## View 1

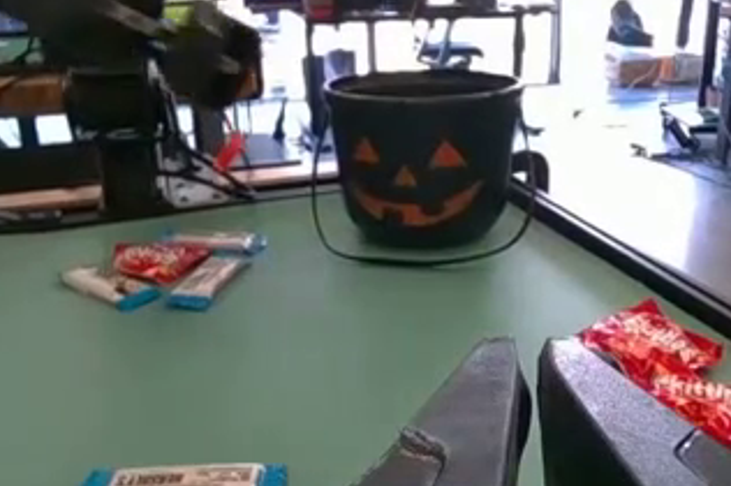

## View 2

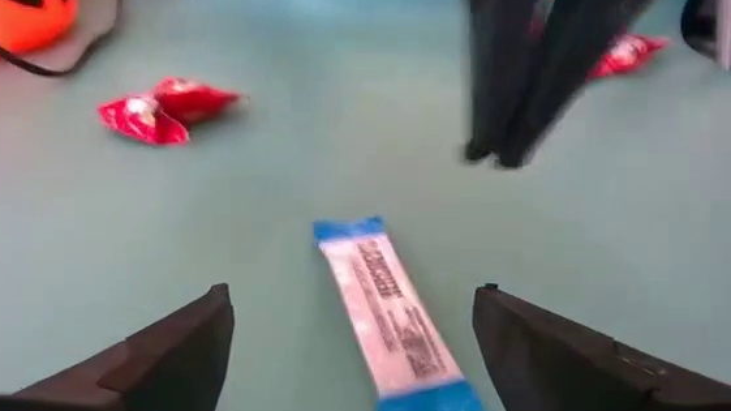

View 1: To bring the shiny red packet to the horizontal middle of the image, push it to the left.
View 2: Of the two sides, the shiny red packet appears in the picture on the left.
